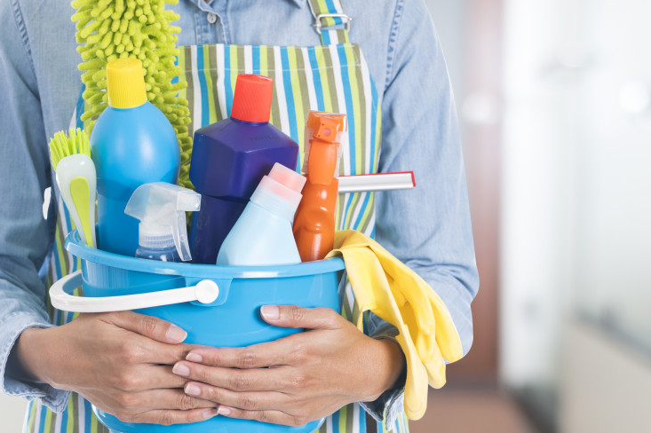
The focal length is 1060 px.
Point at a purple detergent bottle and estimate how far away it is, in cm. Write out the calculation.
Location: (234, 163)
Edges: (196, 262), (267, 78)
Size in the image = √((267 - 196)² + (262 - 78)²) = 197 px
True size ≈ 16.9 cm
Depth = focal length · true size / size in the image = 1060 · 16.9 / 197 = 90.9 cm
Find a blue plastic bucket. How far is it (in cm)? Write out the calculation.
Location: (201, 324)
Edges: (64, 278), (321, 420)
Size in the image = √((321 - 64)² + (420 - 278)²) = 294 px
True size ≈ 25.1 cm
Depth = focal length · true size / size in the image = 1060 · 25.1 / 294 = 90.5 cm
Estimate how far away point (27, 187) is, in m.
1.14
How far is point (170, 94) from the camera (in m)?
0.96
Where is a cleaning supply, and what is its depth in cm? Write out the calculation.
Location: (128, 153)
Edges: (121, 252), (137, 59)
Size in the image = √((137 - 121)² + (252 - 59)²) = 194 px
True size ≈ 16.3 cm
Depth = focal length · true size / size in the image = 1060 · 16.3 / 194 = 89.1 cm
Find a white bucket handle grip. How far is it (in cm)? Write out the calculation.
Location: (127, 301)
Edges: (51, 297), (218, 295)
Size in the image = √((218 - 51)² + (297 - 295)²) = 167 px
True size ≈ 13.9 cm
Depth = focal length · true size / size in the image = 1060 · 13.9 / 167 = 88.2 cm
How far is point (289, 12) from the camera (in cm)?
117.0
